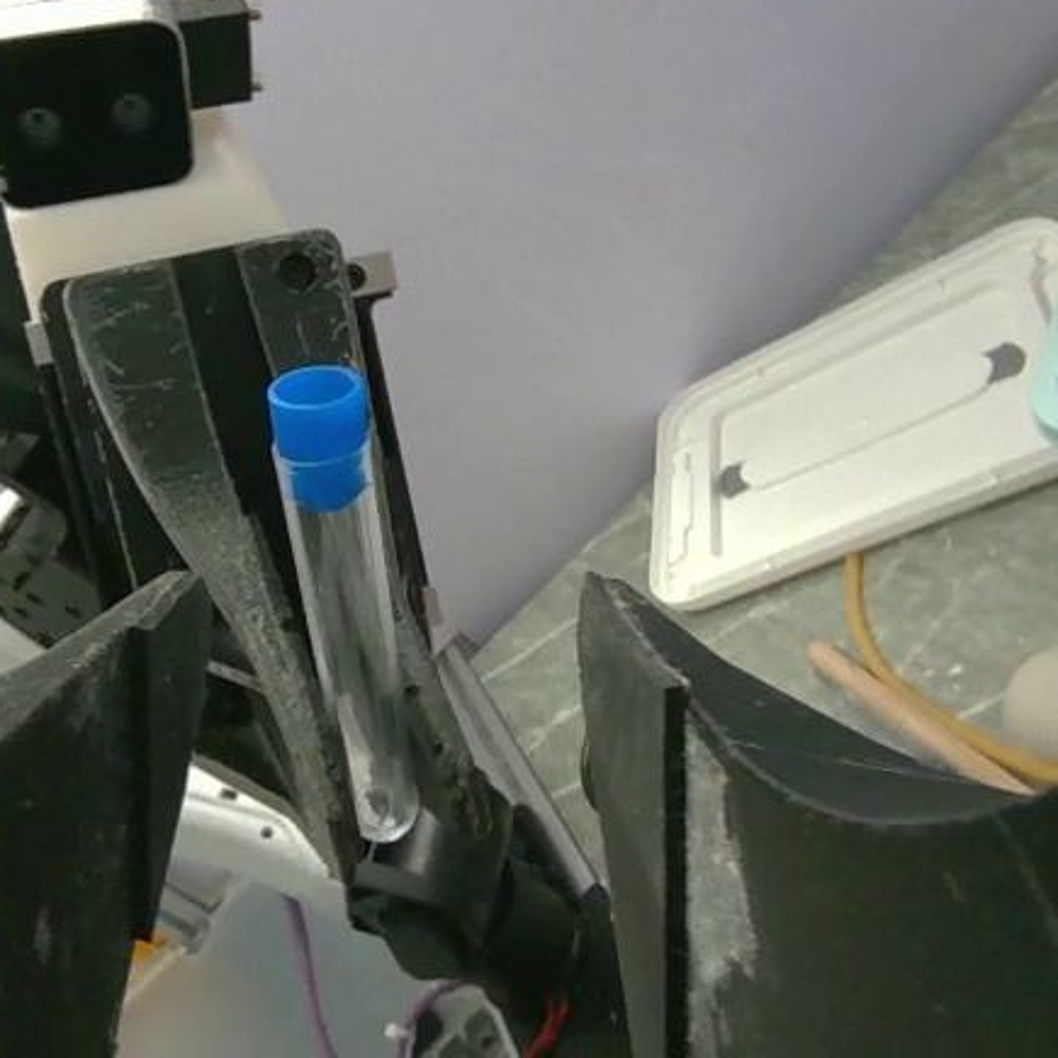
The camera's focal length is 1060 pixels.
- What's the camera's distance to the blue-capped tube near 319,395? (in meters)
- I'd say 0.138 meters.
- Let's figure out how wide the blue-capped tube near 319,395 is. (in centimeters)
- Around 1.3 centimeters, I'd say.
